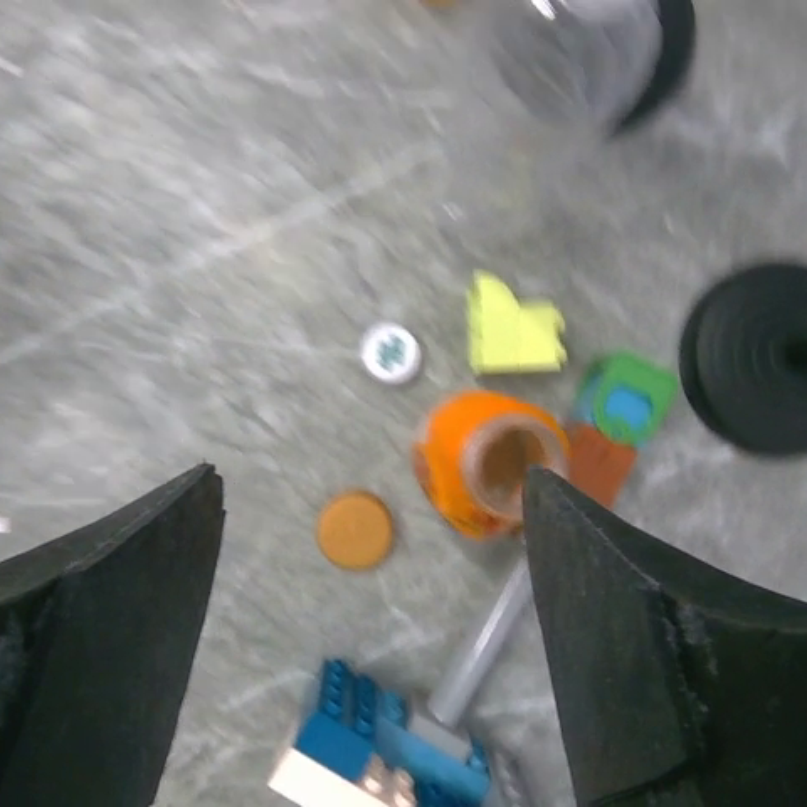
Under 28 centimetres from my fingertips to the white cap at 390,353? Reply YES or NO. YES
